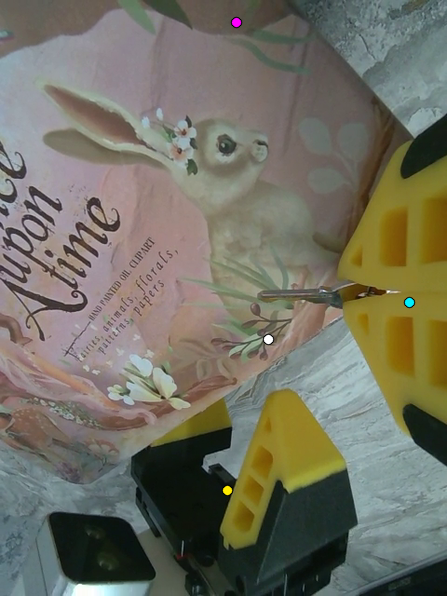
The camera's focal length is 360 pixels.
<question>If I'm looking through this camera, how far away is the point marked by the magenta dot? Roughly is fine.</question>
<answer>70 mm</answer>
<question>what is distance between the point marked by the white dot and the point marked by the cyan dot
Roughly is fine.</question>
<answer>61 mm</answer>
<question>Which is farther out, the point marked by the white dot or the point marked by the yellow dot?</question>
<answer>The point marked by the yellow dot</answer>
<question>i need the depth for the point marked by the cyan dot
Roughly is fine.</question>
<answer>62 mm</answer>
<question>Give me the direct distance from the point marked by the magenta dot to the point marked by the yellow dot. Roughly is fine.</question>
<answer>220 mm</answer>
